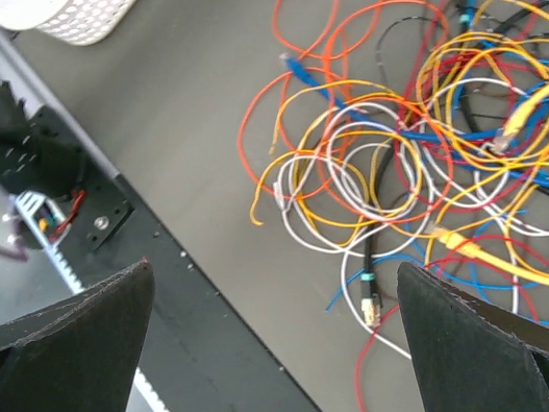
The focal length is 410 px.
Of the spot at column 290, row 400 and the spot at column 3, row 389, which one is farther from the camera? The spot at column 290, row 400.
Which is the closer of the two, the spot at column 396, row 386 or the spot at column 291, row 182? The spot at column 396, row 386.
Which one is farther, camera-wise: the spot at column 435, row 73 or the spot at column 135, row 363? The spot at column 435, row 73.
What depth does the camera see the spot at column 347, row 177 at? Approx. 368 millimeters.
What's the distance between the spot at column 347, row 177 and the spot at column 396, row 386? Approx. 182 millimeters.
Using depth, how far is the spot at column 290, row 400 from the spot at column 3, row 389? Approx. 325 millimeters.
What is the distance between the spot at column 135, row 363 and the spot at column 291, row 182, measured point to point? Approx. 274 millimeters.
